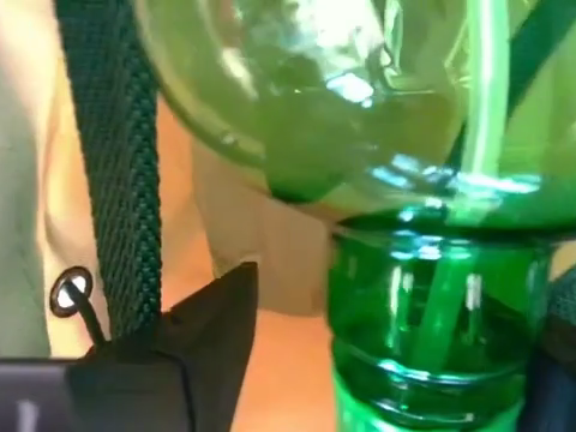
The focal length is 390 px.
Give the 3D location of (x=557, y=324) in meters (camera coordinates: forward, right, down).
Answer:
(0.068, 0.049, 0.020)

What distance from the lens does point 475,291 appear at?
6.3 cm

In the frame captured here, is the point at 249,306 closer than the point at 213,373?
No

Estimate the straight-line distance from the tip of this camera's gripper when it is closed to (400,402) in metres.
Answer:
0.046

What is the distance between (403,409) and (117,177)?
7.0 cm

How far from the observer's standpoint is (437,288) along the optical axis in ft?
0.209

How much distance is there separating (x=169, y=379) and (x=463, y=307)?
0.048 m

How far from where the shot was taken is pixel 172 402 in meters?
0.057

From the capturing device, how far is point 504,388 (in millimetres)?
62

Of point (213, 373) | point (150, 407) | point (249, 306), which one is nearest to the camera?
point (150, 407)

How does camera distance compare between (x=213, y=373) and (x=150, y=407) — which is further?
(x=213, y=373)

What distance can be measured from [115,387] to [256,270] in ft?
0.203

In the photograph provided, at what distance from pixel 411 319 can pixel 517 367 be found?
20 mm

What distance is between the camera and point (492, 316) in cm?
6.3

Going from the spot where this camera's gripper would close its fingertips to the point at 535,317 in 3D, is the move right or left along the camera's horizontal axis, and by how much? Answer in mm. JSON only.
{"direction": "right", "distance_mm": 28}

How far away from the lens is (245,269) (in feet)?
0.330

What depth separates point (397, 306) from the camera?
0.214 ft

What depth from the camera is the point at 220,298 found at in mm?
82

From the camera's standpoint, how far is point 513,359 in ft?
0.206

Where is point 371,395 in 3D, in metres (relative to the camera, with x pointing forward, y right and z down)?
(0.066, 0.015, 0.031)

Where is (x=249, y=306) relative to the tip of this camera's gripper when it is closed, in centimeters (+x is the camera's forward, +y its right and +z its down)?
(-1.5, -2.6, 0.2)

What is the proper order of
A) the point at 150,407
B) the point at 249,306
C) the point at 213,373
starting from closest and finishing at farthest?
the point at 150,407
the point at 213,373
the point at 249,306

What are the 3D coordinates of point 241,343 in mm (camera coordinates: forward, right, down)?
(89, -10, 29)
